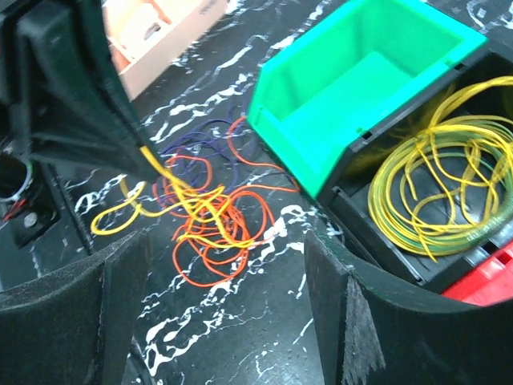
From the middle of the image, which direction, right or left, should a sideways sweep go so that it reaches the border having never met the green plastic bin located at (354, 68)?
Left

Which side of the image, right or left, is farther from the green plastic bin located at (354, 68)?
Left

